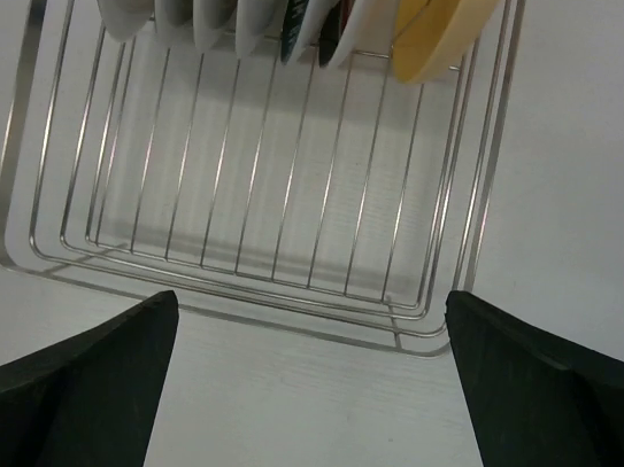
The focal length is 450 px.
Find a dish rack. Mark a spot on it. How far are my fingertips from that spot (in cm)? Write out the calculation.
Where the fingertips would meet: at (309, 304), depth ≈ 14.9 cm
Dish rack: at (306, 199), depth ≈ 38.1 cm
Ahead = object depth - fingertip depth = 38.1 - 14.9 = 23.2 cm
Right of the fingertips ≈ -0.6 cm
Down from the fingertips ≈ -5.2 cm
Straight-line distance = sqrt(ahead^2 + right^2 + down^2) = sqrt(23.2^2 + (-0.6)^2 + (-5.2)^2) = 23.8 cm
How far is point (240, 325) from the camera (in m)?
0.385
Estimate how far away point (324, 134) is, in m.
0.381
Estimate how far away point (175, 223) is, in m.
0.390
